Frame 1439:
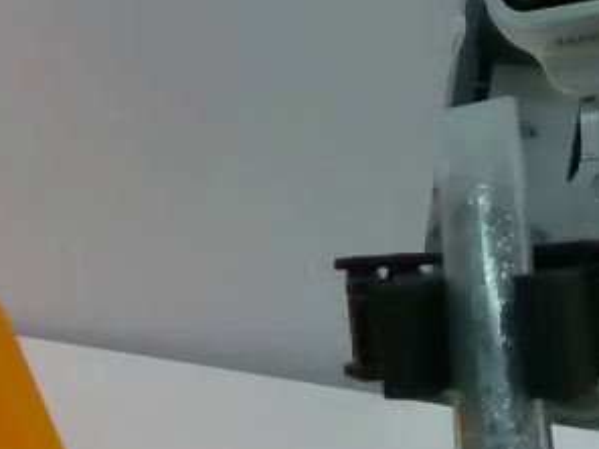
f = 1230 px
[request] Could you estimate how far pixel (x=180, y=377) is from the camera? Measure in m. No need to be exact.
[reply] Approximately 0.72 m.
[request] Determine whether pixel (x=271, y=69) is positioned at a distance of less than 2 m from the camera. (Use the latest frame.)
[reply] Yes.
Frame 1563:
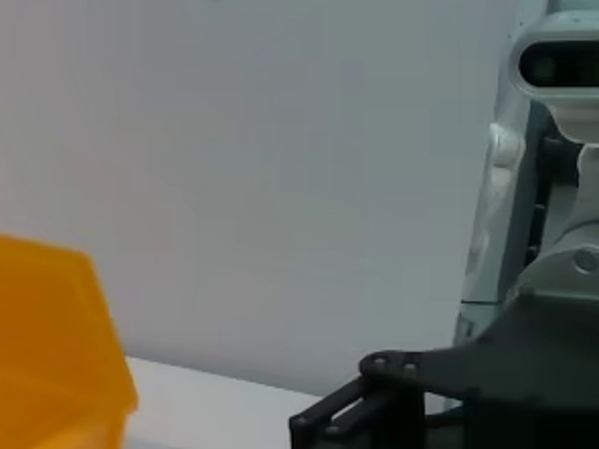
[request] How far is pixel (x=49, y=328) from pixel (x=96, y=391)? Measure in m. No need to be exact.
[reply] Approximately 0.03 m.
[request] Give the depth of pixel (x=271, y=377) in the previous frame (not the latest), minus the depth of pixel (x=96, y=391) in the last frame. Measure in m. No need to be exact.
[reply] 0.23 m.
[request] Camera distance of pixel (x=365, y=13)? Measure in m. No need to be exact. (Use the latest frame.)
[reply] Approximately 0.80 m.
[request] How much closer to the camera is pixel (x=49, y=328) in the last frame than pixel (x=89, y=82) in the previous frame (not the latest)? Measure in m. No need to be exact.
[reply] 0.19 m.
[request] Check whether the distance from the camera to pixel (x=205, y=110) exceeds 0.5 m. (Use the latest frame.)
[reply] Yes.
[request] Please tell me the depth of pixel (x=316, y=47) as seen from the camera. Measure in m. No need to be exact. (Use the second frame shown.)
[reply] Approximately 0.80 m.
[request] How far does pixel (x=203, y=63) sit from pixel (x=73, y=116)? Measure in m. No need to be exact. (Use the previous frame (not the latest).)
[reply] Approximately 0.09 m.
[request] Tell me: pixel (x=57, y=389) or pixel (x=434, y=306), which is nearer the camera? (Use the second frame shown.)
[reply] Pixel (x=57, y=389).
